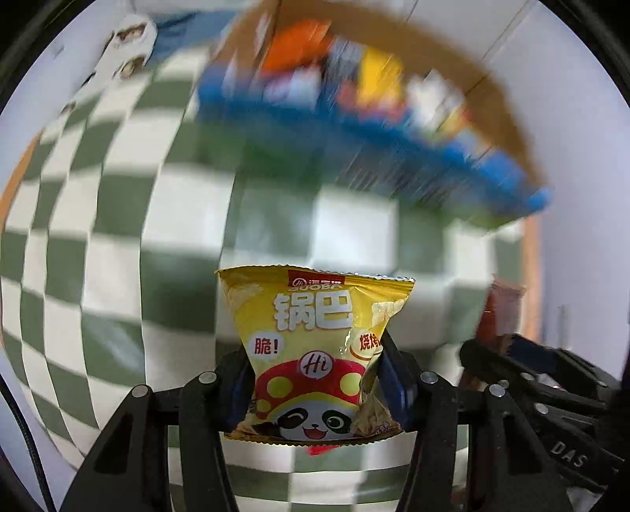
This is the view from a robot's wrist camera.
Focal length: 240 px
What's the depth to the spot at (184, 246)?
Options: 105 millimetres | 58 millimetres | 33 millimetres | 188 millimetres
188 millimetres
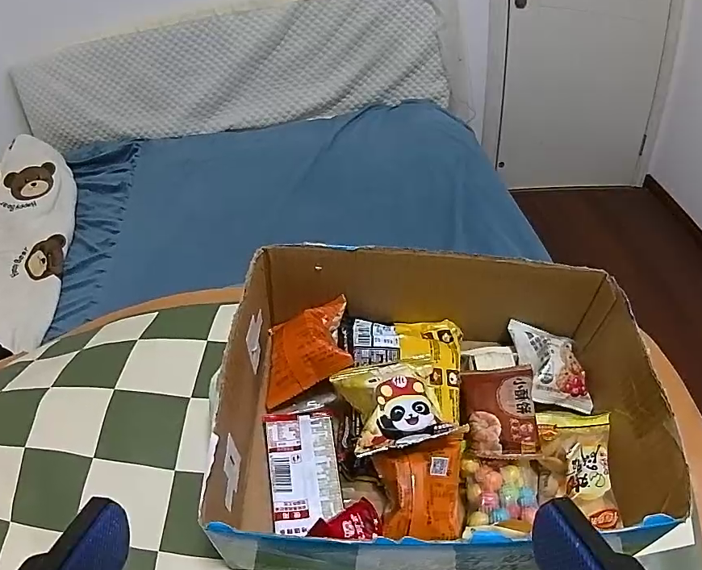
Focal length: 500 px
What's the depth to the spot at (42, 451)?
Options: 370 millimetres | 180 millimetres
370 millimetres
